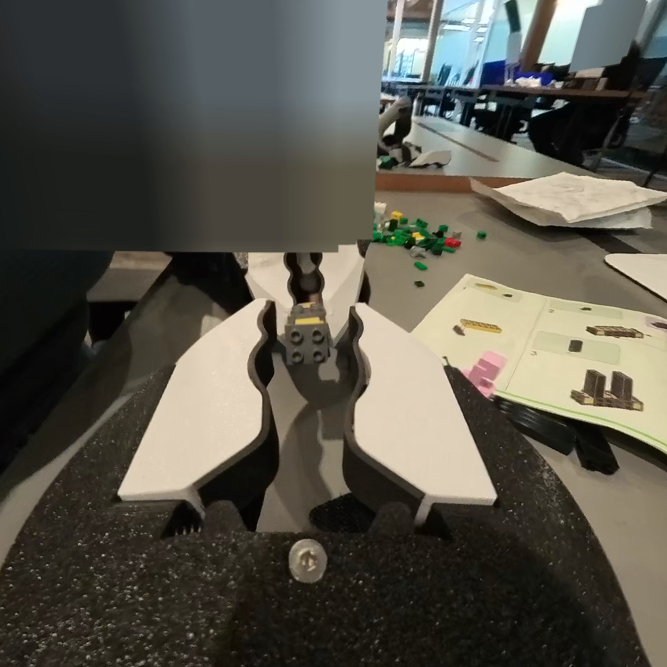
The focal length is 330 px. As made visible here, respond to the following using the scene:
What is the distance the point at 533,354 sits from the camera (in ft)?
0.931

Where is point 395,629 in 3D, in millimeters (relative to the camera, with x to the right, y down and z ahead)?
(8, 38, 44)

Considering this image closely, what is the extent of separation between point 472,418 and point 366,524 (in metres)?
0.117

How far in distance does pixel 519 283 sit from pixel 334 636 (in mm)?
415

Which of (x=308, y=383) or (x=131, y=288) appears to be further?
(x=131, y=288)

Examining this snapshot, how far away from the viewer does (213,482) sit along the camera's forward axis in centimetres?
6.3

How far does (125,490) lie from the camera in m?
0.060

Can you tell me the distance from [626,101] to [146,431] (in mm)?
3716

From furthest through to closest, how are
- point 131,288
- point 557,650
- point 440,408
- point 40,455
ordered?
1. point 131,288
2. point 40,455
3. point 440,408
4. point 557,650

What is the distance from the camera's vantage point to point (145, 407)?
0.077 m

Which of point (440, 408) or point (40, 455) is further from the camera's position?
point (40, 455)

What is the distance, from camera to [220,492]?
0.064 meters

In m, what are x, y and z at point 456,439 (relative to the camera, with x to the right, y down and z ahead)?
(0.026, 0.023, 0.075)

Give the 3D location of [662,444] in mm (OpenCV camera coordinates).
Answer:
(187, 63, 206)

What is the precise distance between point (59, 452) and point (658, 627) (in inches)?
12.01

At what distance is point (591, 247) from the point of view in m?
0.487

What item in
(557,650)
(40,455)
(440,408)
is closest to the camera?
(557,650)

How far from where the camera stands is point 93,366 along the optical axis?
24.2 centimetres

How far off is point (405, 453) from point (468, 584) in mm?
25

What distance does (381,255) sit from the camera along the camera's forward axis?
0.429 meters

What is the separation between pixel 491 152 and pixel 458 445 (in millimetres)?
1017

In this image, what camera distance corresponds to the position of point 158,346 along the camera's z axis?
265 millimetres
